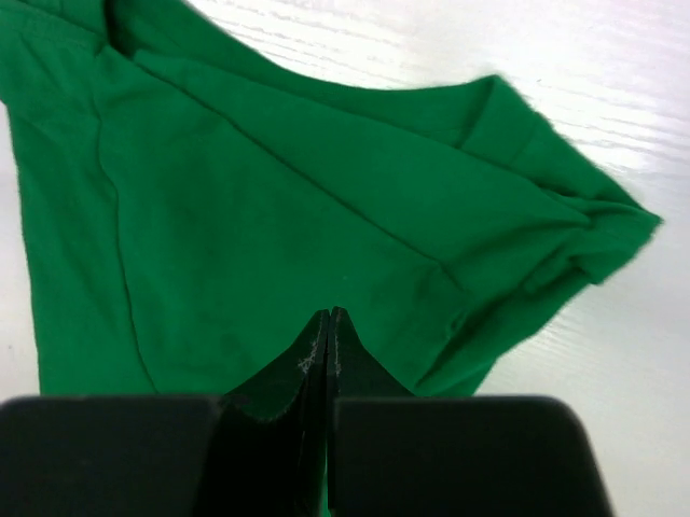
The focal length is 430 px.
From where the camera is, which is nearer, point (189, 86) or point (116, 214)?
point (189, 86)

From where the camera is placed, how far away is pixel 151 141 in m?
0.176

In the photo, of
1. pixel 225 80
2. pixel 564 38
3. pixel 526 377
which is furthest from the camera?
pixel 526 377

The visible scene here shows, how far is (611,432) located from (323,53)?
202 mm

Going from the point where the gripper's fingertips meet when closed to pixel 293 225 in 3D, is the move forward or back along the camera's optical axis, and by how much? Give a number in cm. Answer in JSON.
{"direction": "forward", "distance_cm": 2.3}

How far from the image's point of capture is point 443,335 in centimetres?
17.4

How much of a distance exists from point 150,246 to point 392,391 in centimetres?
15.3

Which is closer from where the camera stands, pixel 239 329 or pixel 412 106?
pixel 412 106

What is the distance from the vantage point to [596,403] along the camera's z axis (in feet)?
0.606

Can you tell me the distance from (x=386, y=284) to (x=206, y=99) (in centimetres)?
10.3

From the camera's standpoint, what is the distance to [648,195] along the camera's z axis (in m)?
0.151

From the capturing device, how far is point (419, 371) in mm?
182

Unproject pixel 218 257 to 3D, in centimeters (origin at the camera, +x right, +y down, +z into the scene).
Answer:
(-5.7, -0.2, 18.9)

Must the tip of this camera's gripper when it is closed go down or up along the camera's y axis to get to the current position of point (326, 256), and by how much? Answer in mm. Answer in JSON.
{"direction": "up", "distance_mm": 21}

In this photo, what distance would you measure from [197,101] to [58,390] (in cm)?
19.0

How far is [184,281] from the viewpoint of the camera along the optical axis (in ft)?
0.639

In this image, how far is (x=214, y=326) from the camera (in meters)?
0.200

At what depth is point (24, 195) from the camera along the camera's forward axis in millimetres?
200

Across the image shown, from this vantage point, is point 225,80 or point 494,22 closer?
point 494,22

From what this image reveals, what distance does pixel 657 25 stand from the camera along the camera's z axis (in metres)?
0.133

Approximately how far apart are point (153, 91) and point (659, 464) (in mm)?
271

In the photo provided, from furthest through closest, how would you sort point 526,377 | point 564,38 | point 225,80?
point 526,377 > point 225,80 > point 564,38

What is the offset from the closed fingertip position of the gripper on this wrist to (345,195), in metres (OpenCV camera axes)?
(0.005, -0.045, 0.015)

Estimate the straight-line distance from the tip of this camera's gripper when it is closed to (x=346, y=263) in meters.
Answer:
0.033

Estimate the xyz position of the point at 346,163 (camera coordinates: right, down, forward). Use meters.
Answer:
(0.000, -0.037, 0.160)

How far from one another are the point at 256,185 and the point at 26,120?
0.358 ft

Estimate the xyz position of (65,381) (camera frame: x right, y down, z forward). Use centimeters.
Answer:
(-16.1, 6.9, 24.0)
